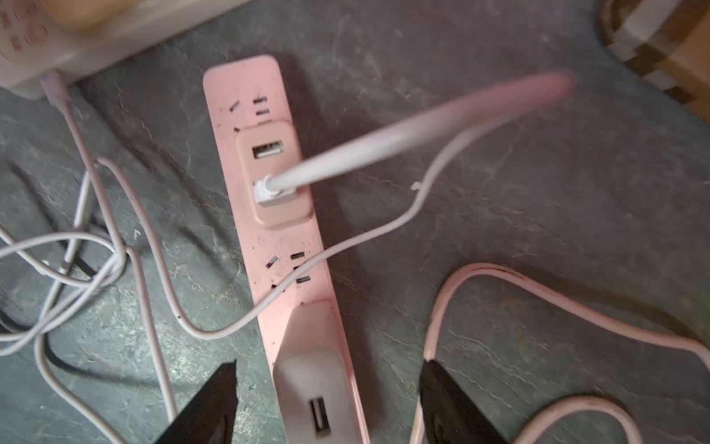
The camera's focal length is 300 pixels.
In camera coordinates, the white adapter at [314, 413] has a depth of 0.11 m.
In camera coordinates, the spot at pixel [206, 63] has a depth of 0.18 m.
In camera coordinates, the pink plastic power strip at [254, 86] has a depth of 0.16 m.
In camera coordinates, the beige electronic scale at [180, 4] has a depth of 0.16 m.
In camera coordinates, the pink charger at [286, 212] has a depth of 0.12 m.
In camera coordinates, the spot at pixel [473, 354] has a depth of 0.21 m.
